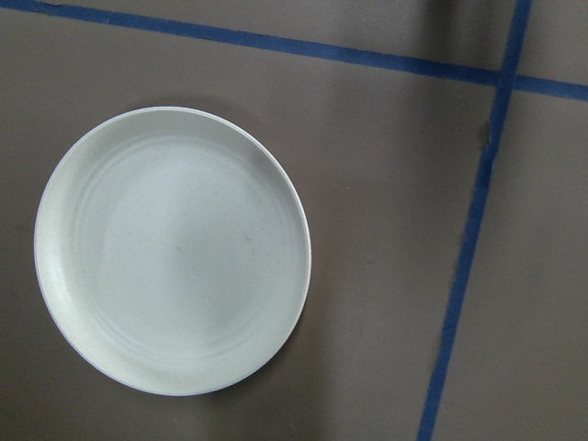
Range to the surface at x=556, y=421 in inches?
12
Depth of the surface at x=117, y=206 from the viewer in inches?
12
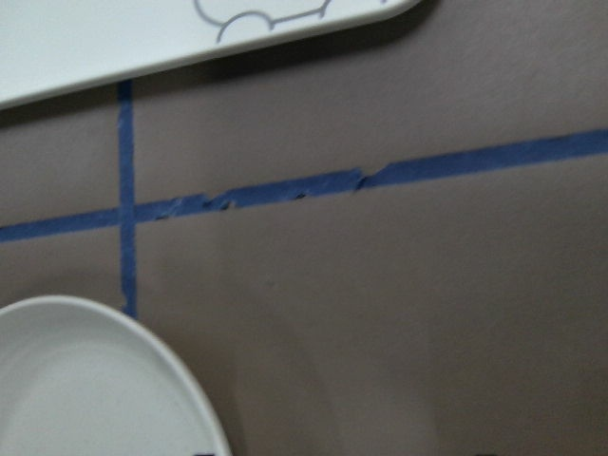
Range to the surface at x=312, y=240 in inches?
8
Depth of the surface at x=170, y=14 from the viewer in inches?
9
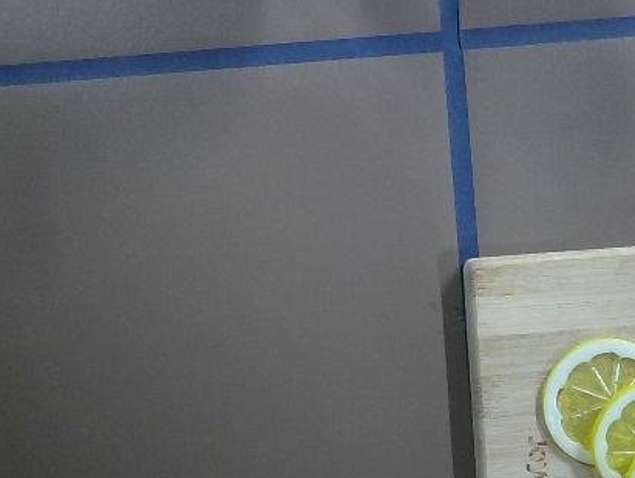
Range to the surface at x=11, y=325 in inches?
14
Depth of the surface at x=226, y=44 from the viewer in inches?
14
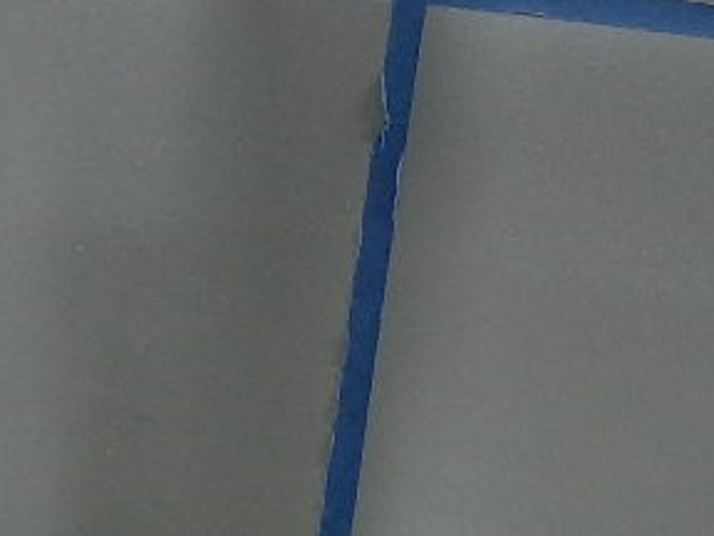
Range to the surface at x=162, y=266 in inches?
14
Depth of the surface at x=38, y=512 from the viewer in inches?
14
